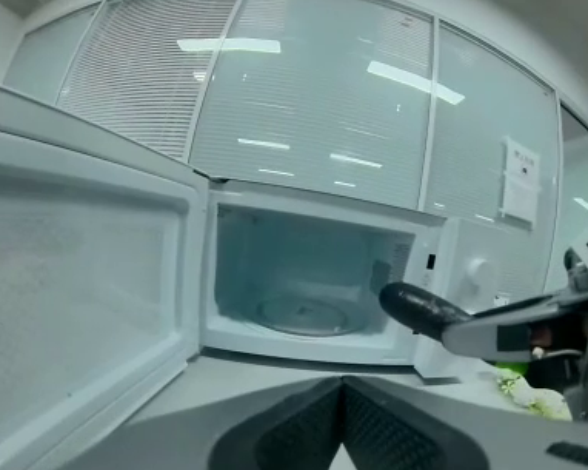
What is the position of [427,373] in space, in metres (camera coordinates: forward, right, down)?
(0.265, 0.189, 0.202)

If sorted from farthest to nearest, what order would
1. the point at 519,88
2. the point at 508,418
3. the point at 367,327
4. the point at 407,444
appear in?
the point at 519,88
the point at 367,327
the point at 508,418
the point at 407,444

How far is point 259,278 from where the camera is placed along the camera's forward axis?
0.57 meters

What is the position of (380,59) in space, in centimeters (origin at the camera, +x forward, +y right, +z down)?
(98.4, 39.1, -89.4)

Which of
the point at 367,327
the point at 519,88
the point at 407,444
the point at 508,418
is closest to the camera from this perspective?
the point at 407,444

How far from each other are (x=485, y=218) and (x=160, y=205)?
1.36 metres

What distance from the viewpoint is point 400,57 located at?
3.219ft

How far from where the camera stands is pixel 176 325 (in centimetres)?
26.4

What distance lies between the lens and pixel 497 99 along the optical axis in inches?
38.08

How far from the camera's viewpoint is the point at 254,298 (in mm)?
491

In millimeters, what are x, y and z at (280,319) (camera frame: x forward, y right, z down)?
(376, -25, 141)

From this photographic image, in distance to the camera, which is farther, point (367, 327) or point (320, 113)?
point (320, 113)

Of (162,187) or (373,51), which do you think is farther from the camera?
(373,51)

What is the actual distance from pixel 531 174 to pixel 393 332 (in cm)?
153.0

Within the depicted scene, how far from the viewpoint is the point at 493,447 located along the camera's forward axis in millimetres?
128

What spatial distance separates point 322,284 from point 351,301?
0.09 metres

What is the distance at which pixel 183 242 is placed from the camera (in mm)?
265

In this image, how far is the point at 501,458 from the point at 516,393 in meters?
0.14

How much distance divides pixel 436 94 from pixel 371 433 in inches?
54.90

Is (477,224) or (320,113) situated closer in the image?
(477,224)

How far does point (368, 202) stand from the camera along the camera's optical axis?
0.980ft

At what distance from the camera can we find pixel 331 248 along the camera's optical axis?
1.901ft

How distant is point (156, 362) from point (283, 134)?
3.177 ft
